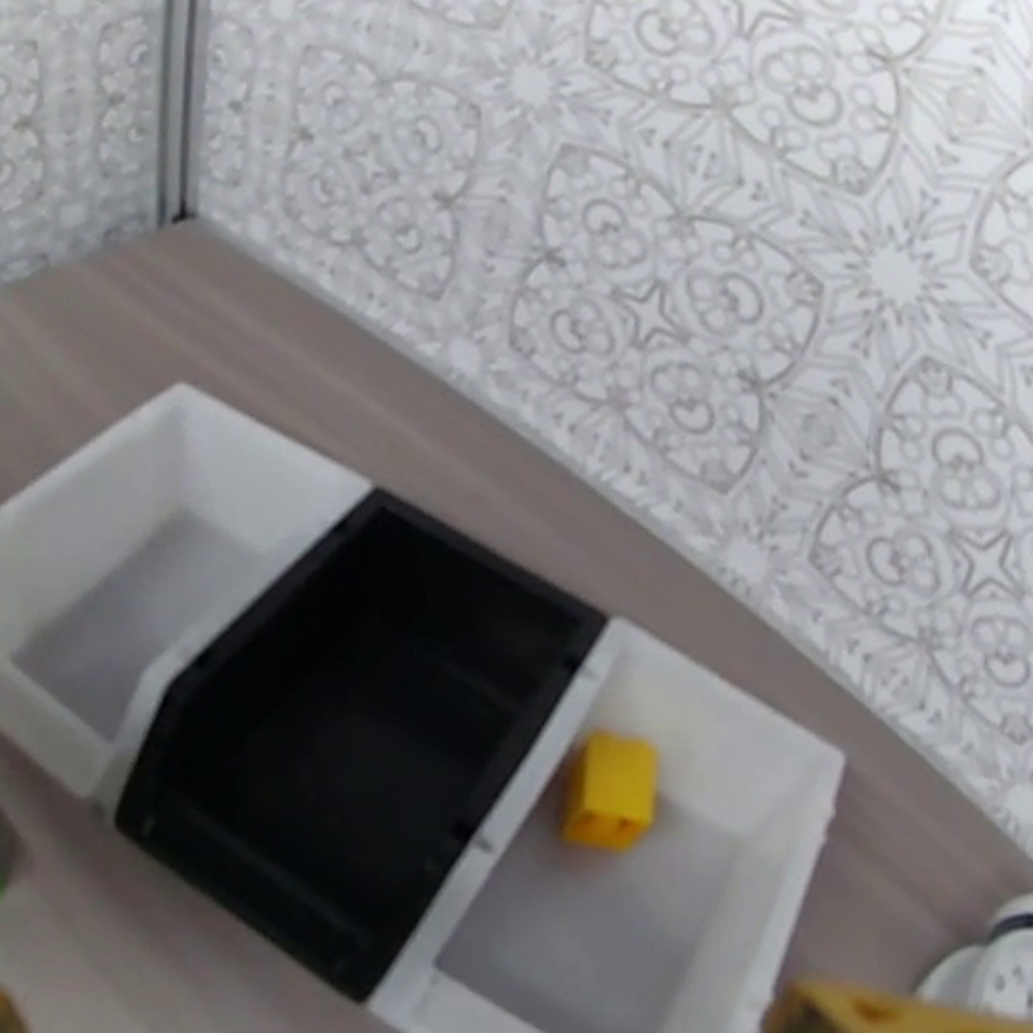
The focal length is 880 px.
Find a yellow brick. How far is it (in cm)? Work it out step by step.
Location: (613, 776)
Edges: (604, 848), (619, 736)
Apparent size = sqrt((619 - 604)^2 + (848 - 736)^2) = 113 px
True size ≈ 5.0 cm
Depth = focal length * true size / apparent size = 880 * 5.0 / 113 = 38.9 cm
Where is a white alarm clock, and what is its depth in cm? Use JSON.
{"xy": [1031, 967], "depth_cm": 30.8}
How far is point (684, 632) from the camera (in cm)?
47.6
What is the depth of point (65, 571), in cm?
40.4
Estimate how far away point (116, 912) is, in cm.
32.8
